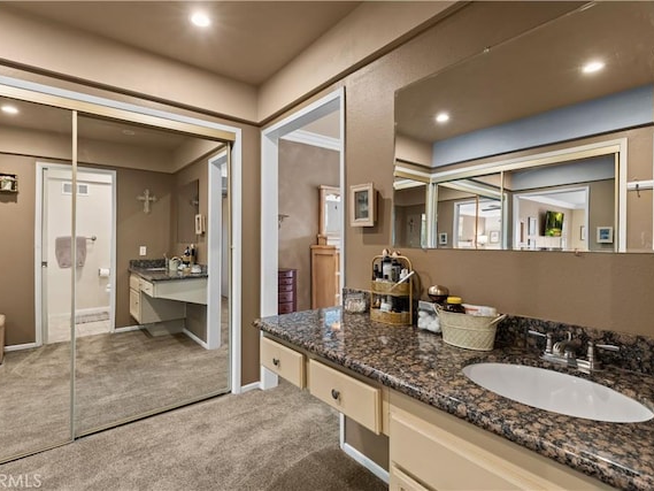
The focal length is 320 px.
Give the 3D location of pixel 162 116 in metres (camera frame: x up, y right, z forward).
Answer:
(0.97, -1.24, 2.41)

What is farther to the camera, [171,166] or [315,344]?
[171,166]

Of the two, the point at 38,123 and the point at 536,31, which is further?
the point at 38,123

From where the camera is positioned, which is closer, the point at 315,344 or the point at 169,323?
the point at 315,344

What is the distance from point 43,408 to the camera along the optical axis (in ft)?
7.77

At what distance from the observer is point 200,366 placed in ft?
9.49

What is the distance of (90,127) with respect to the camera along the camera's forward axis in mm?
2247

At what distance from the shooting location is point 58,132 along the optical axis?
2.25m

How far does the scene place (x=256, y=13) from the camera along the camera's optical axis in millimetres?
1964

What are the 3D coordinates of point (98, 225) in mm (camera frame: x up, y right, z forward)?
(151, -1768, 2452)

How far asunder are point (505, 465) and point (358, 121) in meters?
1.82

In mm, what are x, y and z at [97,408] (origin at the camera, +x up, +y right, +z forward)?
(-1208, -1703, 2350)

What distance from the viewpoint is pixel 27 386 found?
2.56m

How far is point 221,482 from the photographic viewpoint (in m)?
1.75

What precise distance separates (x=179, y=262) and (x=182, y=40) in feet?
5.57

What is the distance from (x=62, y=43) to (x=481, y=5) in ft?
7.95

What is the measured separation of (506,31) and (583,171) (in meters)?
0.67

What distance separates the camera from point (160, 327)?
9.18 ft

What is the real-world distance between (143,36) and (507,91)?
2.27 meters

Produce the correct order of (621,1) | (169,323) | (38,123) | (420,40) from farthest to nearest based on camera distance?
(169,323) > (38,123) > (420,40) > (621,1)

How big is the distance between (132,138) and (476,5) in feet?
7.89

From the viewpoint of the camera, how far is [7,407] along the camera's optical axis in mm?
2352

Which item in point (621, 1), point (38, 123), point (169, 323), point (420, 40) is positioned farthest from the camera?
point (169, 323)
